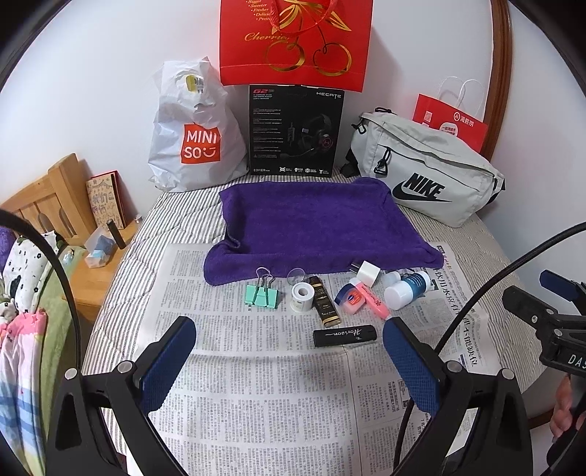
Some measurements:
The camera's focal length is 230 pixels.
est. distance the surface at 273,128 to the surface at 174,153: 0.228 m.
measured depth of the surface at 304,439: 0.175 m.
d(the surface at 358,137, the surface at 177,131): 0.428 m.
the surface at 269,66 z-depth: 0.340 m.
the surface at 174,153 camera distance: 0.402 m.
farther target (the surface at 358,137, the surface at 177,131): The surface at 358,137.
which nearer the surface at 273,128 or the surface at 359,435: The surface at 359,435.
